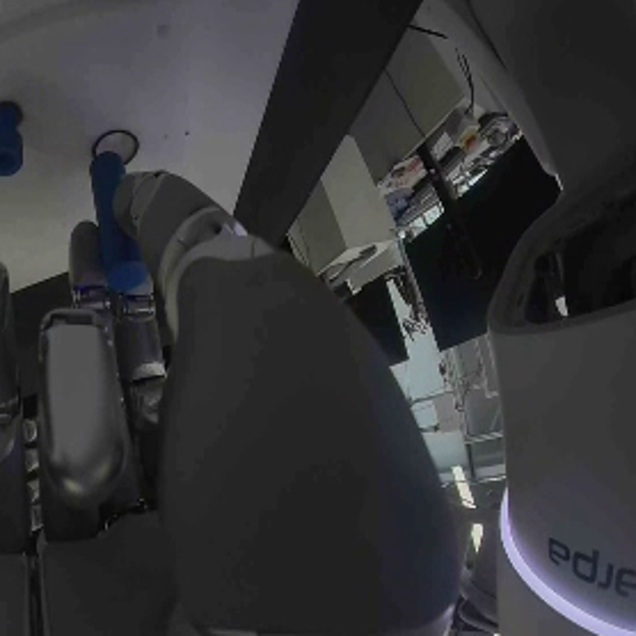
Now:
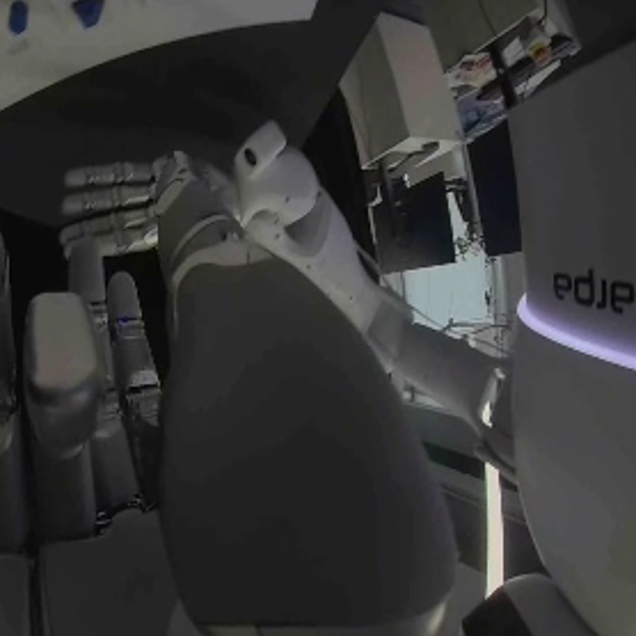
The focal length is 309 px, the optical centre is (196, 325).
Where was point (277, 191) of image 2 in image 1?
hidden
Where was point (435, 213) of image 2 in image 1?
[379, 320]
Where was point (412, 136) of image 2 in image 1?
[350, 247]
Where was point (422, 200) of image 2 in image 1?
[365, 308]
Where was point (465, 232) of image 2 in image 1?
[410, 313]
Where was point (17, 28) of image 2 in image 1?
out of view
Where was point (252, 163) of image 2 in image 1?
hidden
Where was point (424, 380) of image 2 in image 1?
hidden
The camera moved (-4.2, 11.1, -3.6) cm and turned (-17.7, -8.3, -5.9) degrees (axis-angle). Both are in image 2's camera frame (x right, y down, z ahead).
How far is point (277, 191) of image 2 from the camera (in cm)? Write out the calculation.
Same point in image 1: hidden, so can't triangulate
Depth ≈ 36.1 cm
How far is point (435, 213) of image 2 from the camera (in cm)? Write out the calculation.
Same point in image 1: (379, 320)
Lens distortion: too large to triangulate
Depth ≈ 115.8 cm
